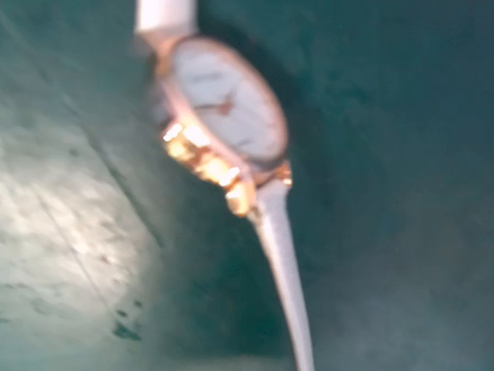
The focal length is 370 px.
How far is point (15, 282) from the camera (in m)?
0.092
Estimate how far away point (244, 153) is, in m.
0.084
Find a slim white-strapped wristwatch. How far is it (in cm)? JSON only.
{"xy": [228, 128], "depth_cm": 8.3}
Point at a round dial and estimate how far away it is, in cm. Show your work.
Position in the image: (228, 94)
Edge pixels: (200, 120), (261, 77)
Span in the image = √((261 - 200)² + (120 - 77)²) = 75 px
True span ≈ 1.7 cm
Depth = focal length · true span / span in the image = 370 · 1.7 / 75 = 8.4 cm
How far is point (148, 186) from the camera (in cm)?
9.3
